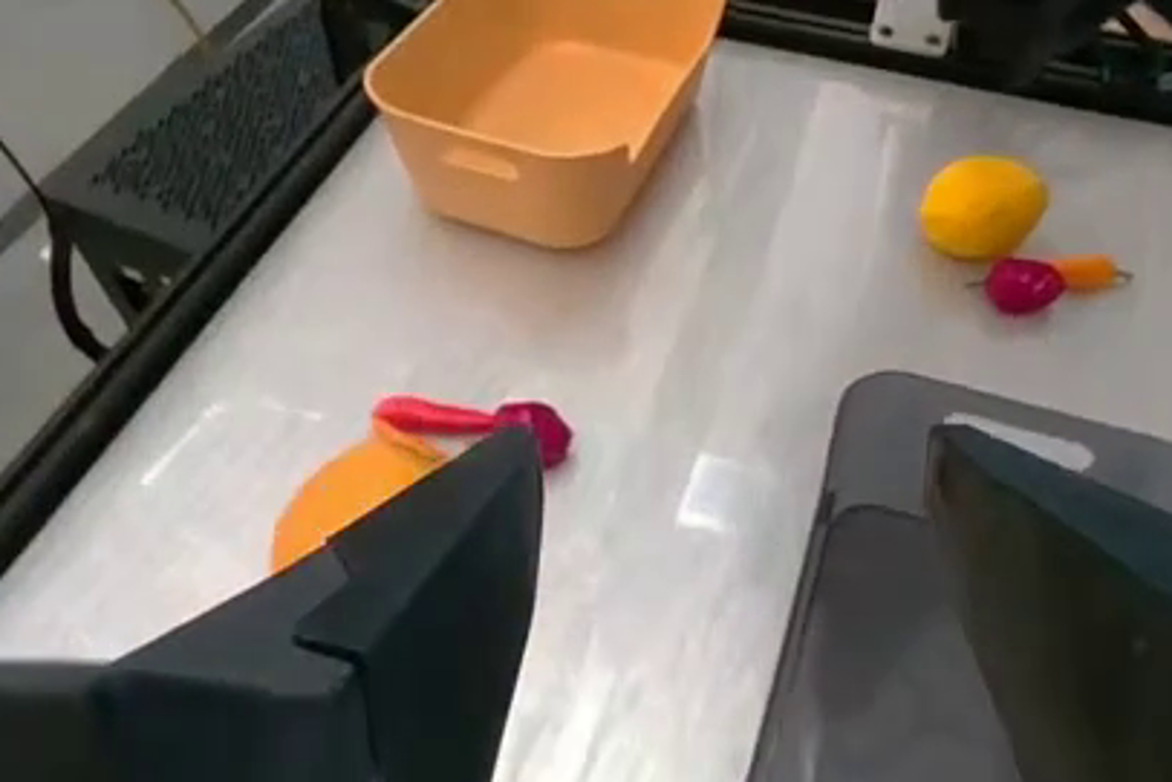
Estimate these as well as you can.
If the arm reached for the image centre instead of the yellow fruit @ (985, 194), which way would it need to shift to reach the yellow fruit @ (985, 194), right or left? Right.
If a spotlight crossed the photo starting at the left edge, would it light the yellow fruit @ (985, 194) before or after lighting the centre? After.
